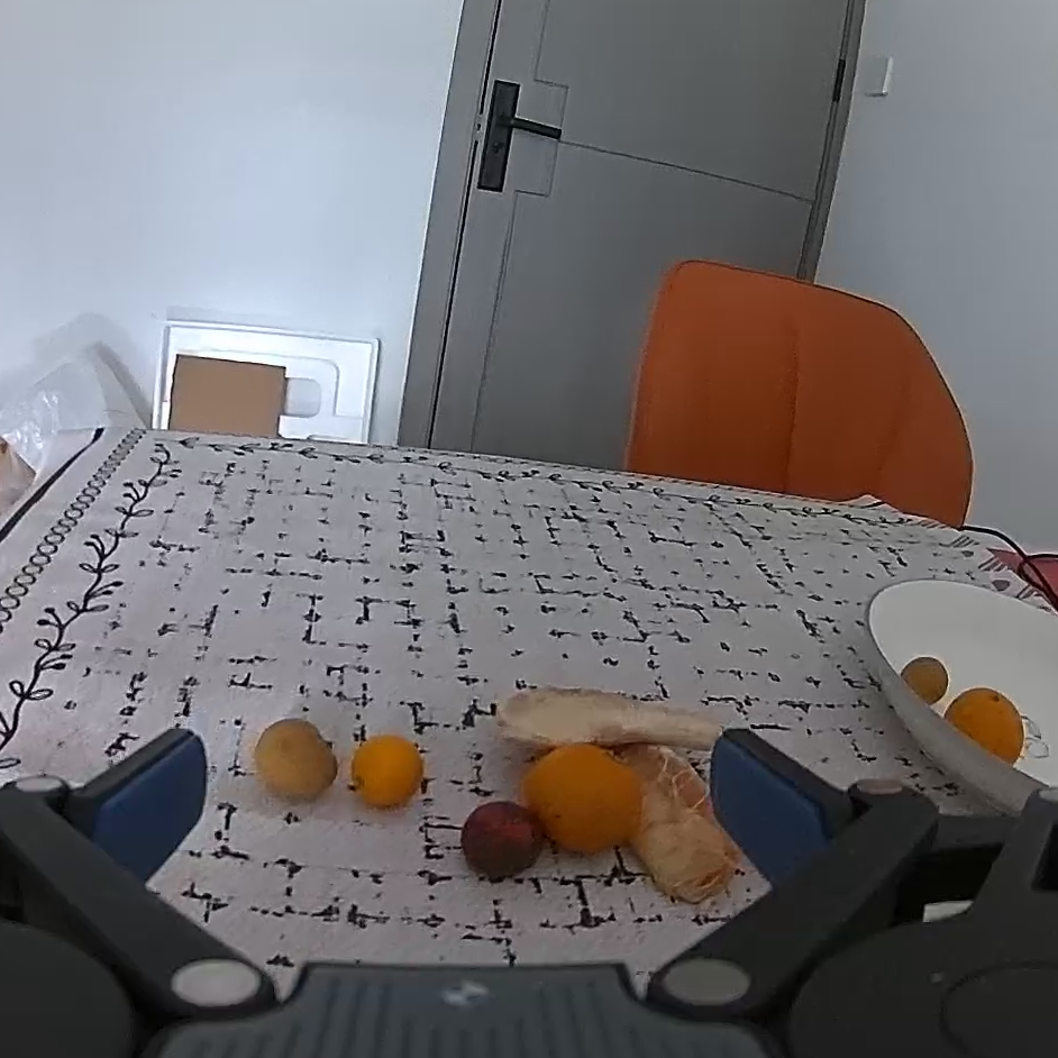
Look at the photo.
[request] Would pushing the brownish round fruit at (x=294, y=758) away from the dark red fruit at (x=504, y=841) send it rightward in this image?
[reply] no
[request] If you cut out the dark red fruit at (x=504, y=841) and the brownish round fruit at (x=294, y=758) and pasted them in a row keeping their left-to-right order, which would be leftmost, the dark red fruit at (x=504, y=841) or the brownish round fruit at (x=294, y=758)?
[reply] the brownish round fruit
